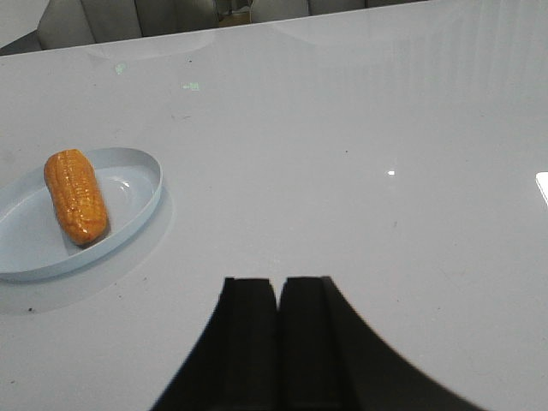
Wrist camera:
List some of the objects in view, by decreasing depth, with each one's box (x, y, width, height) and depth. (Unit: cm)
1. gray chair: [37, 0, 181, 49], 109.3 cm
2. light blue plate: [0, 147, 163, 134], 38.2 cm
3. orange corn cob: [44, 149, 64, 96], 36.0 cm

